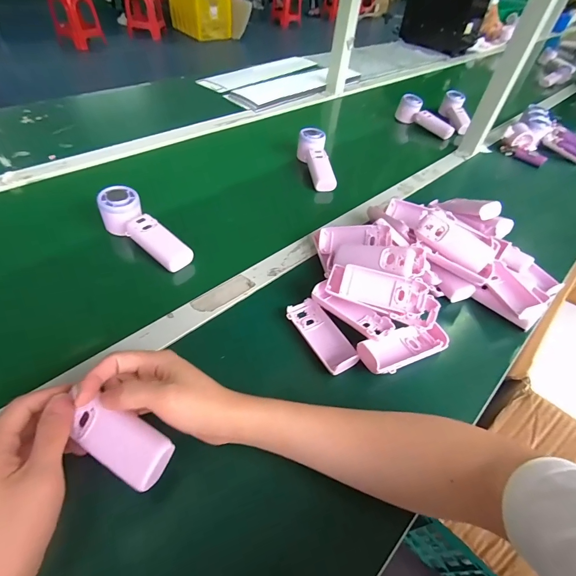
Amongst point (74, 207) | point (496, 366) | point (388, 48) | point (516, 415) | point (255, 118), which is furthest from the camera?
point (388, 48)

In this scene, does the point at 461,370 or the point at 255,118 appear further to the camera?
the point at 255,118

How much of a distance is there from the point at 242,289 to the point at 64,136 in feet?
1.926

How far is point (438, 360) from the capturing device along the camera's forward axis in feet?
1.577

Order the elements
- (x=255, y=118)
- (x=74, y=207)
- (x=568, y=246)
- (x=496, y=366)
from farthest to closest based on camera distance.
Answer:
(x=255, y=118) > (x=74, y=207) > (x=568, y=246) > (x=496, y=366)

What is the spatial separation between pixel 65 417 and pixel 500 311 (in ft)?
1.715

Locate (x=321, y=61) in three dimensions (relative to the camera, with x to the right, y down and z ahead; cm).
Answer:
(12.0, -80.1, 119.9)

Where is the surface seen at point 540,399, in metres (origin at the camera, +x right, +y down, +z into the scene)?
(0.307, 0.136, 0.413)

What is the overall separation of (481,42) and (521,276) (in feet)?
5.311

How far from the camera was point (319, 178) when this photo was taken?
655 millimetres

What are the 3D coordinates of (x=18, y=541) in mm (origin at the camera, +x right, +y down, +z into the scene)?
(-181, 170, 228)

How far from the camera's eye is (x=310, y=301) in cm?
45.4

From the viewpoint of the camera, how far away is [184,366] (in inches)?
12.10

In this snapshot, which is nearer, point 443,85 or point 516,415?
point 516,415

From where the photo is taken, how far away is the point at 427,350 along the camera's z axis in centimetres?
41.5

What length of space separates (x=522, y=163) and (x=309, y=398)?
80.4 cm

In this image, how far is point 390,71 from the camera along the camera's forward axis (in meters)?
1.207

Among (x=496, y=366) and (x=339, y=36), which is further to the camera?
(x=339, y=36)

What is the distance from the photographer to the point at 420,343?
0.424 m

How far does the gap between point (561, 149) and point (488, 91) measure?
286mm

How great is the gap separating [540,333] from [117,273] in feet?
2.913

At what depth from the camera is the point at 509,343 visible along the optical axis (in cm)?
47.9

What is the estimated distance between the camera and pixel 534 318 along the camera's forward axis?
0.454 m
